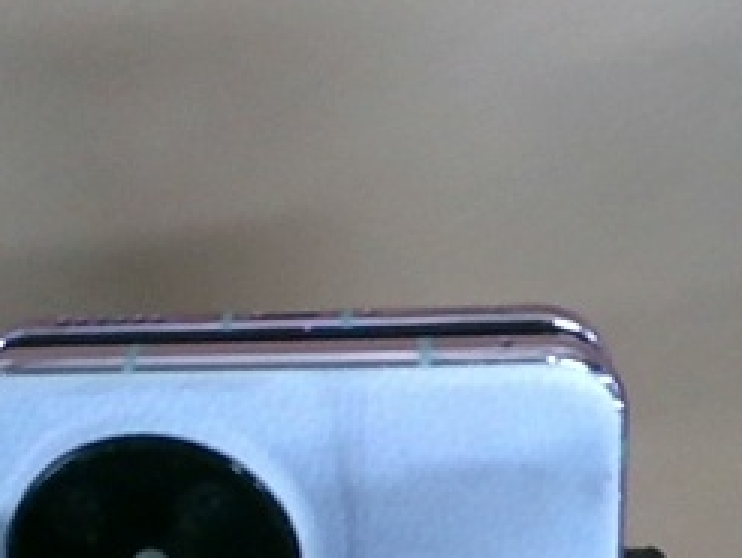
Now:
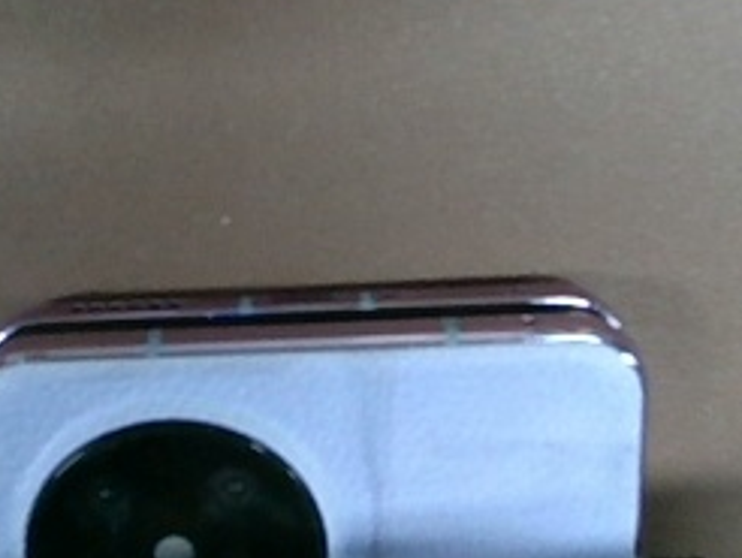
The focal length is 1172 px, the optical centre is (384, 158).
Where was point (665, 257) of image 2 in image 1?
out of view
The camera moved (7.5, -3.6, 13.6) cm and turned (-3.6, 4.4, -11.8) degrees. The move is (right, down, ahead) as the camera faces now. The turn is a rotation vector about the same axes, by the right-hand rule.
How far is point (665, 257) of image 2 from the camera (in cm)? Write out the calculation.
In image 1: out of view, so can't triangulate
Estimated depth ~ 13.7 cm
